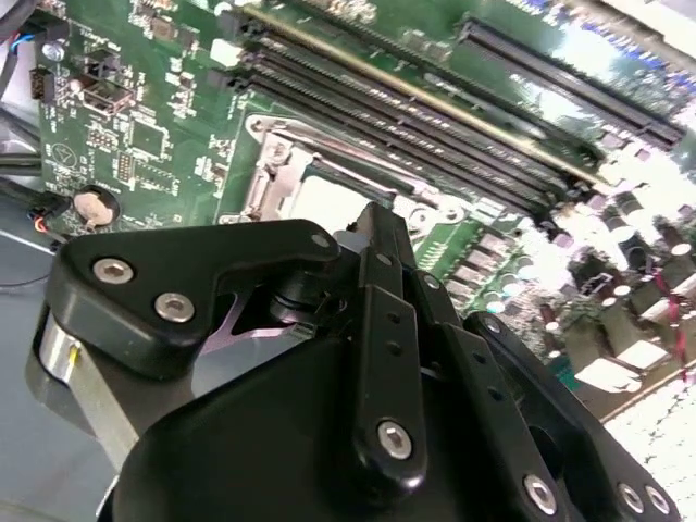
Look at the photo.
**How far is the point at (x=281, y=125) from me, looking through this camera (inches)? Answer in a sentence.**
The point at (x=281, y=125) sits about 7.1 inches away.

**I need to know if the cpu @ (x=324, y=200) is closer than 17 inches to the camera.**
yes

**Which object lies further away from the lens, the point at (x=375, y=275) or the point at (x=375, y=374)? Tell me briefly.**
The point at (x=375, y=275), I'd say.

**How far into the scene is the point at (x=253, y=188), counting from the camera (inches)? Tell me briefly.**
Looks like 7.8 inches.

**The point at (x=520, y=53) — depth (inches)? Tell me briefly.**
Maybe 5.7 inches.

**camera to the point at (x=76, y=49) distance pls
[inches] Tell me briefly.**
7.0 inches, roughly.

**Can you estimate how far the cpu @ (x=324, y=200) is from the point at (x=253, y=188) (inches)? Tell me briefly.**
About 1.3 inches, straight-line.

